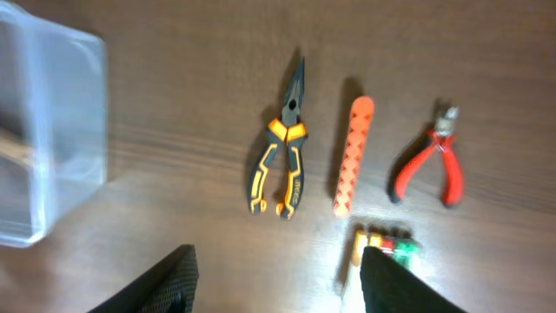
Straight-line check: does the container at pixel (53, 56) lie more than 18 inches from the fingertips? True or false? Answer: False.
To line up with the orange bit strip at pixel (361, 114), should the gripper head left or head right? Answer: Right.
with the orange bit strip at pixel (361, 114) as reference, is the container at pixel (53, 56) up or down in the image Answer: Up.
